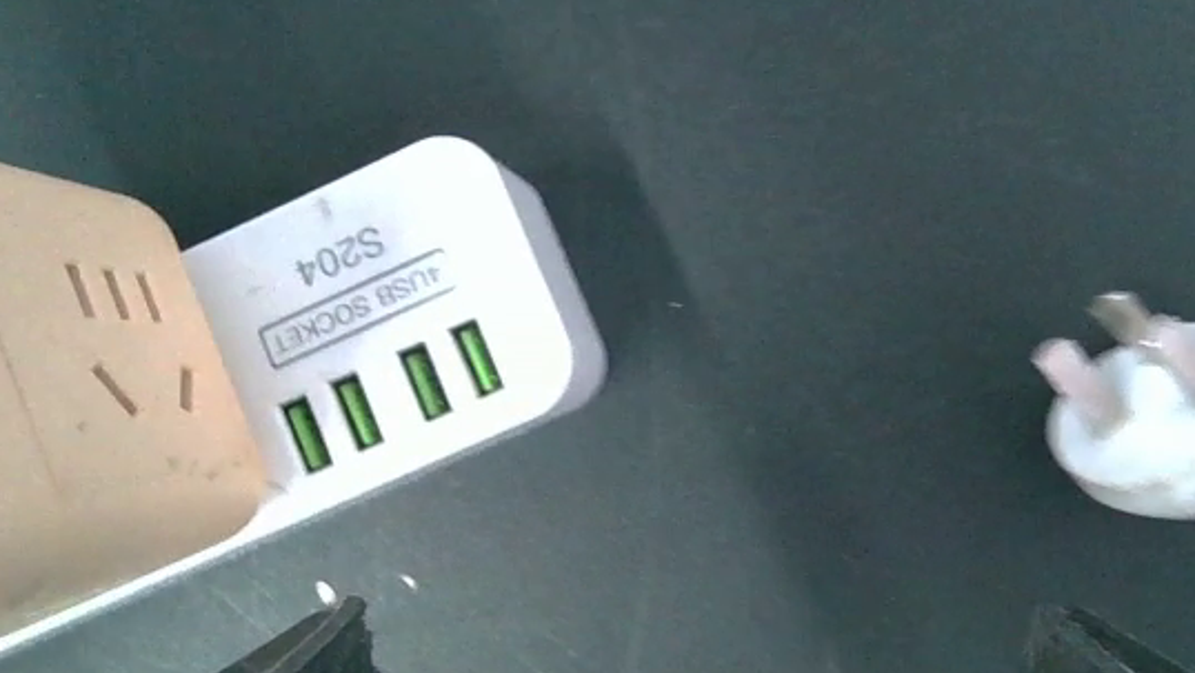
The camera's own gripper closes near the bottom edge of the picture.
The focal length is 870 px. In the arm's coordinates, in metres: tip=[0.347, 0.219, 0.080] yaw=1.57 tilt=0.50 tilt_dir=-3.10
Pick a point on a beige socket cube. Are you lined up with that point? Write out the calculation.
Beige socket cube: pixel (114, 447)
Spot straight below the gripper: (707, 543)
Offset right in the picture ~ -0.072 m
Offset up in the picture ~ 0.023 m
Picture right, in the arm's axes = (cos(yaw), sin(yaw)) = (cos(1.57), sin(1.57)) = (0.001, 1.000)
Picture up, in the arm's axes = (-sin(yaw), cos(yaw)) = (-1.000, 0.001)
Move = offset right * picture right + offset up * picture up = -0.072 * (0.001, 1.000) + 0.023 * (-1.000, 0.001) = (-0.023, -0.072) m
New position = tip + move = (0.347, 0.219) + (-0.023, -0.072) = (0.324, 0.147) m
Length of the move = sqrt((-0.023)**2 + (-0.072)**2) = 0.076 m
Lined up (within 0.02 m)? 0.076 >= 0.02, so no
